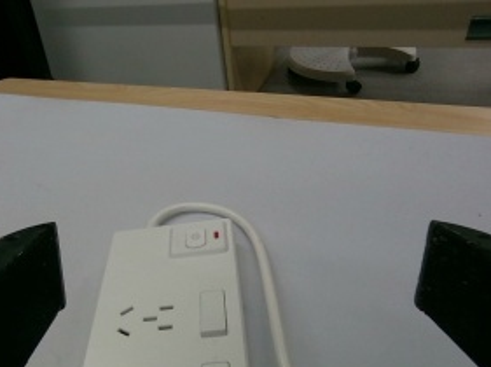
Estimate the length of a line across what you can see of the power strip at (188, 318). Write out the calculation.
True span ≈ 8.3 cm
Edge pixels: (95, 318), (242, 318)
Apparent span = 242 − 95 = 147 px
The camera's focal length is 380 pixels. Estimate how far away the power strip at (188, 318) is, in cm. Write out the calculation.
Distance from the camera = focal length × true span ÷ apparent span = 380 × 8.3 ÷ 147 = 21.5 cm
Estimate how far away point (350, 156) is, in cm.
33.9
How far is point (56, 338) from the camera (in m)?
0.24
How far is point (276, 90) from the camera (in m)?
1.82
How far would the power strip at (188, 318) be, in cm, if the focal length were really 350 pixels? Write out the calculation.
Distance from the camera = focal length × true span ÷ apparent span = 350 × 8.3 ÷ 147 = 19.8 cm
